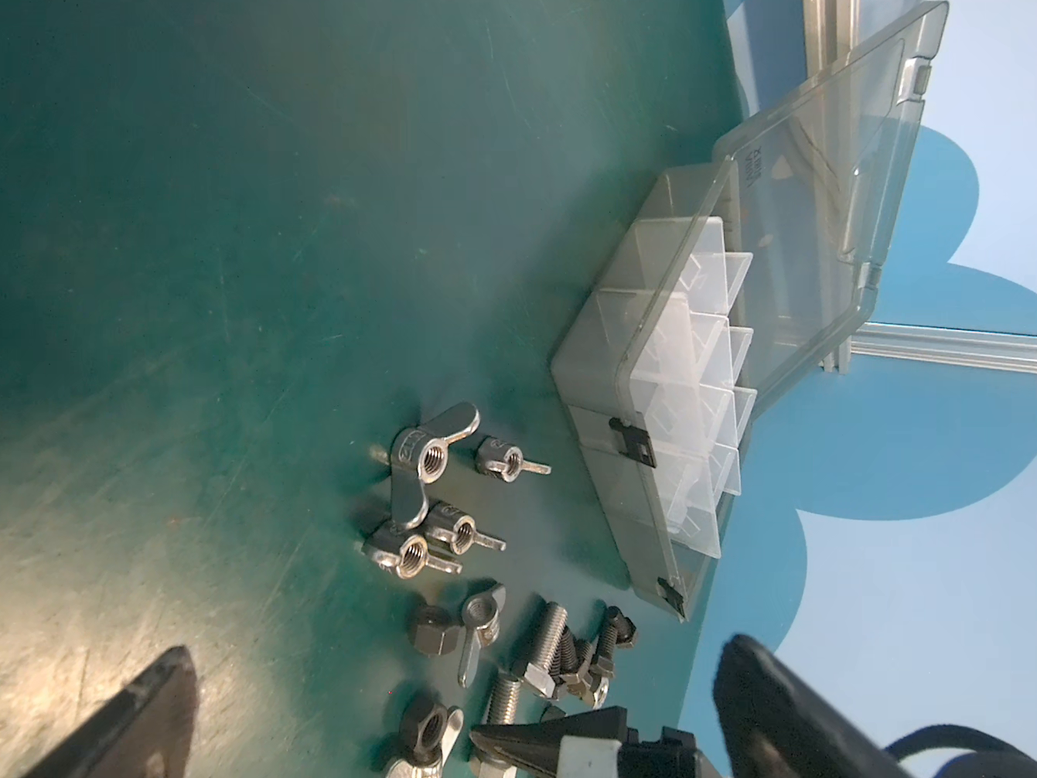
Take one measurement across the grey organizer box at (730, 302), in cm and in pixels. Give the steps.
Physical size ≈ 39.6 cm
Edge pixels: (604, 510), (905, 16)
Size in the image = √((905 - 604)² + (510 - 16)²) = 578 px
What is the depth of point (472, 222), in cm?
22.7
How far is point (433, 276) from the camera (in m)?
0.214
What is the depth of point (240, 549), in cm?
16.5
